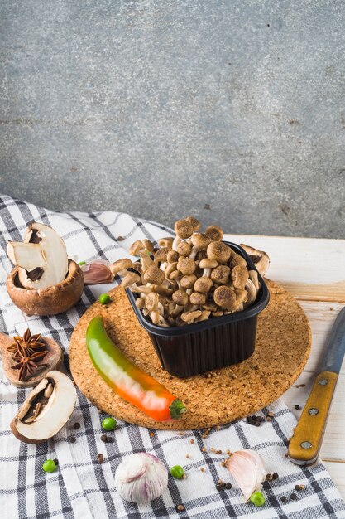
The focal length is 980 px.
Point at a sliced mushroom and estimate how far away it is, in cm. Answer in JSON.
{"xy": [45, 412], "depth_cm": 78.6}
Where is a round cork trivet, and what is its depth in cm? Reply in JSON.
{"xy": [200, 388], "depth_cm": 81.8}
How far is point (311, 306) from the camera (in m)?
0.923
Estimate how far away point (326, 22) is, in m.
1.095
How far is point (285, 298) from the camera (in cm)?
91.2
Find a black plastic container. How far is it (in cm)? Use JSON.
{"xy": [207, 336], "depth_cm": 80.1}
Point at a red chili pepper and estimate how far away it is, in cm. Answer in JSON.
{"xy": [129, 376], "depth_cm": 81.7}
